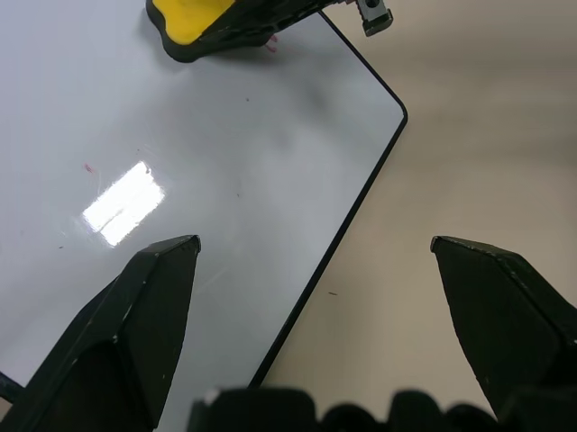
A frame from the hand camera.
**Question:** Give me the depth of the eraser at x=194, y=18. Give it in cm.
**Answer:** It's 17 cm away.

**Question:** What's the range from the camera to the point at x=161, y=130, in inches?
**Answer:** About 7 in.

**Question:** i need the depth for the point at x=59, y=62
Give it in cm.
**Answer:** The depth is 15 cm.

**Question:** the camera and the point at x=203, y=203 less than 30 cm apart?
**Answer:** Yes

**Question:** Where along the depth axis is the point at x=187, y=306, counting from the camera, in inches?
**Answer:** Somewhere near 4 in.

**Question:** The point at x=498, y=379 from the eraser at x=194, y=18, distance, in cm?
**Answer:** Roughly 18 cm in a straight line.

